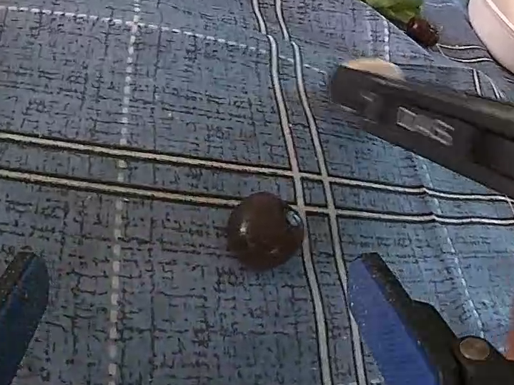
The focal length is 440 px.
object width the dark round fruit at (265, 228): 26 millimeters.
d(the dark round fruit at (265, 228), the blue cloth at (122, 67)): 93 millimeters.
